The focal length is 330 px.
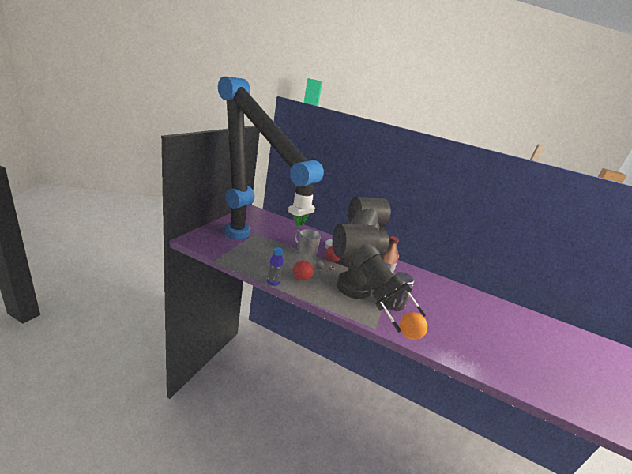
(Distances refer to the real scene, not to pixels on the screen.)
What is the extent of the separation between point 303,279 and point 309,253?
0.181m

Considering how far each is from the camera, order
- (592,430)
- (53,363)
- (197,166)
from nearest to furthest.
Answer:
(592,430), (197,166), (53,363)

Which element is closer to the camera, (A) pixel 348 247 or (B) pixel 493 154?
(A) pixel 348 247

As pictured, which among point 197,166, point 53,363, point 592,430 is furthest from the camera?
point 53,363

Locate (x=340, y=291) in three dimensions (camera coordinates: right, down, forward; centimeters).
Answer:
(8.6, 19.1, 115.7)

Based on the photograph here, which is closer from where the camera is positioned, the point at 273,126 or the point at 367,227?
the point at 367,227

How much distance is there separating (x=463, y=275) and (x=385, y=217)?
0.678 m

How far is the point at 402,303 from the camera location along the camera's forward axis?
1.107m

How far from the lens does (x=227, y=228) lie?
134.4 centimetres

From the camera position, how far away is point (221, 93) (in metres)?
1.162

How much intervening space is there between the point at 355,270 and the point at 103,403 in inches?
54.42

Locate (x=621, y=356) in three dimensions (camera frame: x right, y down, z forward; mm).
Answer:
(1046, 410, 1141)

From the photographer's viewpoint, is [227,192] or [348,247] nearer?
[348,247]

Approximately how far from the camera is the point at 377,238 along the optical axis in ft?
3.071

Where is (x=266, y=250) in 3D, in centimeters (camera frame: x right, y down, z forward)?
(-19.6, 5.2, 132.0)

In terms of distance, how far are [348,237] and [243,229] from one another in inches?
23.59

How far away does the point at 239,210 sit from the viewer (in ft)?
4.302

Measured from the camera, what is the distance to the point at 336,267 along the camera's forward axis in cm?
130.5

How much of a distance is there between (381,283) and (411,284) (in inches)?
9.28

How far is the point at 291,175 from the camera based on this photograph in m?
1.088

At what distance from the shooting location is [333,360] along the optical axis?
2037 mm

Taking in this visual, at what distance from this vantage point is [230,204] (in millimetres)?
1298

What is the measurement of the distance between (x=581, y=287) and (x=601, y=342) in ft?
0.762
